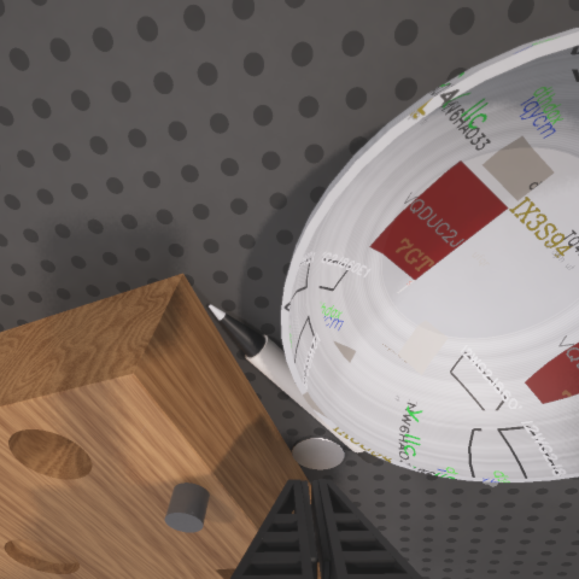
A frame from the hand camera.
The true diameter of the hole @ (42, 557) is 3 cm.
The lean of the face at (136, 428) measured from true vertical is 90°.
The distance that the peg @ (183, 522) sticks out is 1 cm.
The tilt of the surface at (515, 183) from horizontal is 0°.
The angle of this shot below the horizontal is 55°.
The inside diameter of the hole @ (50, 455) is 3 cm.
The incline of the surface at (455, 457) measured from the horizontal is 78°.
